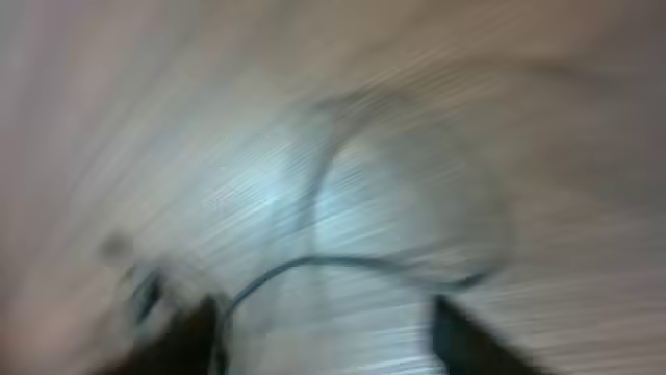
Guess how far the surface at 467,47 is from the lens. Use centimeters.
15.8 centimeters
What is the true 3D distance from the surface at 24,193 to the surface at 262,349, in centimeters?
38.5 centimeters
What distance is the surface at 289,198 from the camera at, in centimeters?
22.0 centimeters
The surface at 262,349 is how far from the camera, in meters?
0.252 meters
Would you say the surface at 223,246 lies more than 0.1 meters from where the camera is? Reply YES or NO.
YES
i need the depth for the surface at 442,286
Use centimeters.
18.0 centimeters
